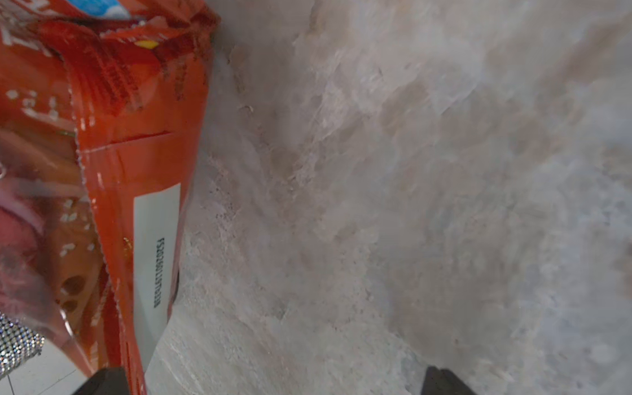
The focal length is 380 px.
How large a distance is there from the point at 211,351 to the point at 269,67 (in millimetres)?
165

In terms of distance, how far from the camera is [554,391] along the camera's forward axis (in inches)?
4.38

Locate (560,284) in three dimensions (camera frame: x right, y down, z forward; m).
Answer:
(0.058, 0.019, 0.100)

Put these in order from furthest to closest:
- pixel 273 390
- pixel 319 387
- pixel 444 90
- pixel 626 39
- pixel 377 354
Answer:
pixel 273 390
pixel 319 387
pixel 377 354
pixel 444 90
pixel 626 39

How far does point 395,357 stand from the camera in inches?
5.50

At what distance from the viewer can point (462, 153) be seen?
101 mm

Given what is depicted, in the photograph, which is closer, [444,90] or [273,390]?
[444,90]

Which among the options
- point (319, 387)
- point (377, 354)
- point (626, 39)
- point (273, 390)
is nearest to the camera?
point (626, 39)

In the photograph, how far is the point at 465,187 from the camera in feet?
0.340

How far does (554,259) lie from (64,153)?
12.1cm

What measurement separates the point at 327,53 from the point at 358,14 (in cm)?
1.4

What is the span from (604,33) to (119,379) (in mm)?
125

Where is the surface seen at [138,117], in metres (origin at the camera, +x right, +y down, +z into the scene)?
(-0.046, -0.020, 0.093)

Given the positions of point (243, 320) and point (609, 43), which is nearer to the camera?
point (609, 43)

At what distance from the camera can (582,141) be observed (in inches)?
3.39

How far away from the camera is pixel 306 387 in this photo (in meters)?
0.178

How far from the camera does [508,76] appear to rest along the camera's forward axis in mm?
88

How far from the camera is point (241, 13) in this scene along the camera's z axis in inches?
4.86

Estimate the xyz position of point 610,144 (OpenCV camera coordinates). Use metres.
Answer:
(0.060, -0.011, 0.084)

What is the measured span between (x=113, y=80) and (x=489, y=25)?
0.290ft

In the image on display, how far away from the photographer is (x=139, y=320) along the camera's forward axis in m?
0.115

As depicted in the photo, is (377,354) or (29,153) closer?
(29,153)

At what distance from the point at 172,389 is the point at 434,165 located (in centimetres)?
26.3
